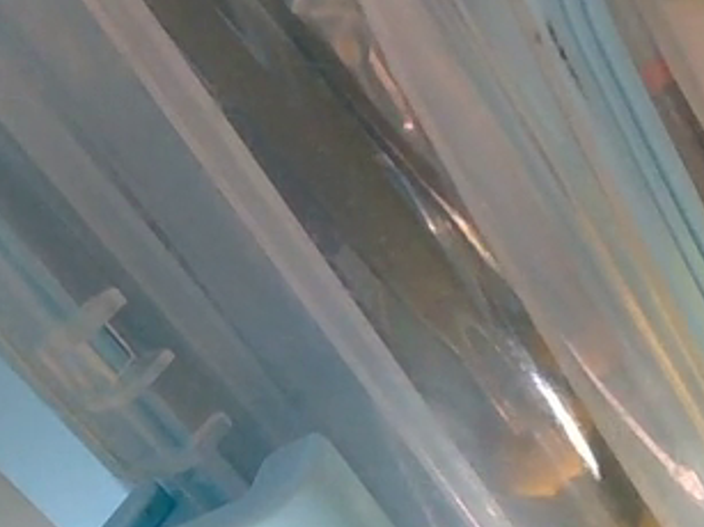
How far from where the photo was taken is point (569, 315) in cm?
10.1

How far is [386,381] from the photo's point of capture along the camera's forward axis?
0.097 m

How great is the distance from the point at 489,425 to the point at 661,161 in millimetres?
36

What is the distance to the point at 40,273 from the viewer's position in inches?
3.76

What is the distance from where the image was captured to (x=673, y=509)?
4.29 inches

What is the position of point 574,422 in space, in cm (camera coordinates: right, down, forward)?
(2.6, 1.9, 10.5)

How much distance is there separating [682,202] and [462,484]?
0.042m

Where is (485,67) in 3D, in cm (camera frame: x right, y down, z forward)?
(1.4, -2.0, 9.4)

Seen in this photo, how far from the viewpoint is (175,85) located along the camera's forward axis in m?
0.089

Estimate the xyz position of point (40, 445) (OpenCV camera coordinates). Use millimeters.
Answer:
(-58, 34, 168)

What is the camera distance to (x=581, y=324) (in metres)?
0.102

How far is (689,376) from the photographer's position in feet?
0.348

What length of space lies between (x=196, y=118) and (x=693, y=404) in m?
0.067

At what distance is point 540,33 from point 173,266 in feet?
0.151

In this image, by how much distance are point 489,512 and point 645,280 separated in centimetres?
3.2

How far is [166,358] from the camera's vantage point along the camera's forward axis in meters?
0.100

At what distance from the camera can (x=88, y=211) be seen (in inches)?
3.71

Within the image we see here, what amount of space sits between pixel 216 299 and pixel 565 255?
38mm
